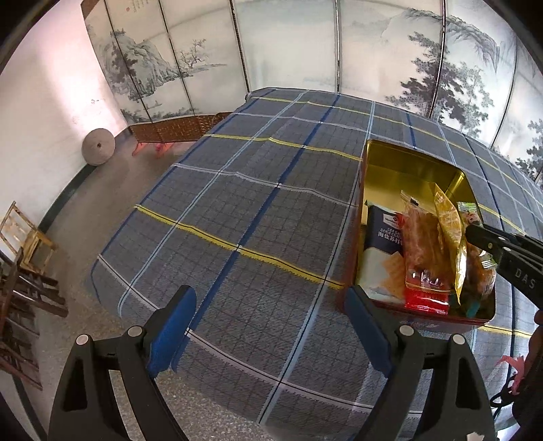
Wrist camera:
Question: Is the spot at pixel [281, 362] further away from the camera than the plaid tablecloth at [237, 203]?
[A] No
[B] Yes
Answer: A

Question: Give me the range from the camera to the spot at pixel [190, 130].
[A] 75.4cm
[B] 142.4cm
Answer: B

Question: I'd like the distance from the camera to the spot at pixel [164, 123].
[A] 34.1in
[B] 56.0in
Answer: B

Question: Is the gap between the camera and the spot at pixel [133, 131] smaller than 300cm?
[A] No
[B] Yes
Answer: B

